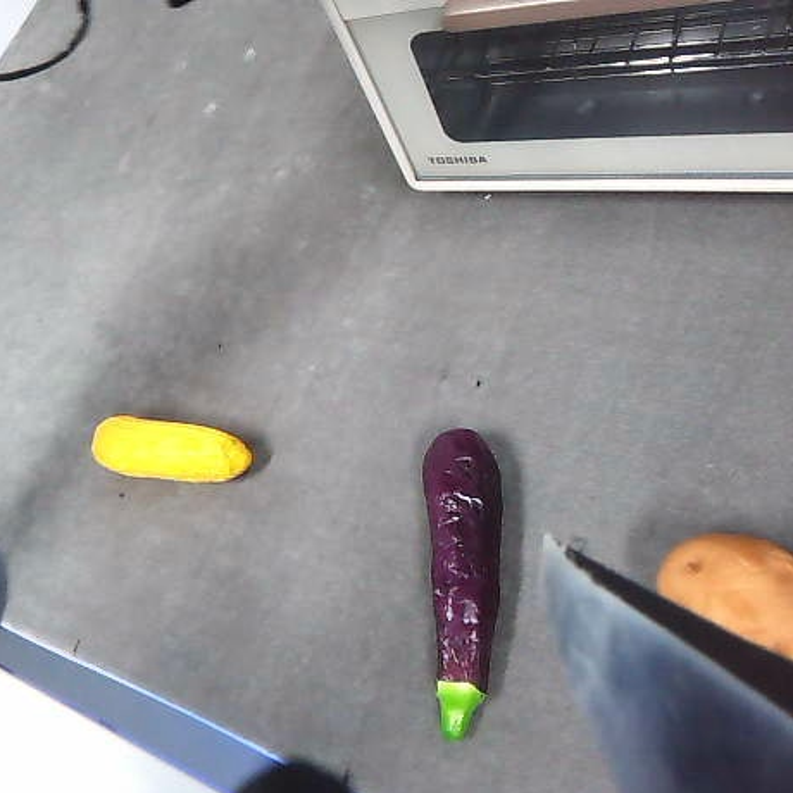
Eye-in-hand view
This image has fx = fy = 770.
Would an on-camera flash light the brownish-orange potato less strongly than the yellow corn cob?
no
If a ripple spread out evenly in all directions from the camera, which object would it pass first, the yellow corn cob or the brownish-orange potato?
the brownish-orange potato
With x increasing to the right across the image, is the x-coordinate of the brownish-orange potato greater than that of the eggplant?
yes
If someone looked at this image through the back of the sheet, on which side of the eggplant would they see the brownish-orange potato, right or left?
left
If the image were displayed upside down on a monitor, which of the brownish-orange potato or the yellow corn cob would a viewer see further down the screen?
the yellow corn cob
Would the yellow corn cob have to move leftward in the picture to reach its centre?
no
